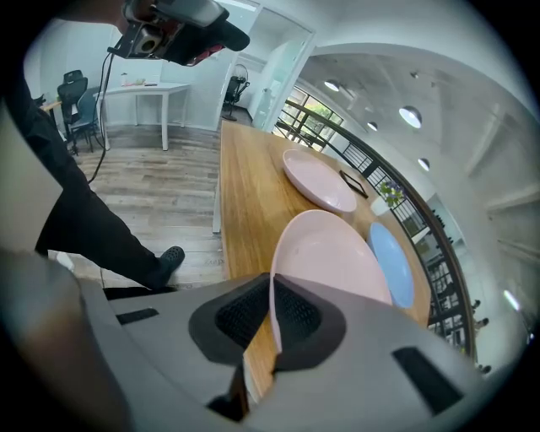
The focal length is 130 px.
The z-distance from the camera to the spot at x=326, y=120 is 124.7 cm.
Taking depth into account, the spot at x=348, y=111 and the spot at x=343, y=227 are 613.7 cm apart.
Along the camera's viewing axis, the spot at x=348, y=111 is 376.1 cm out.
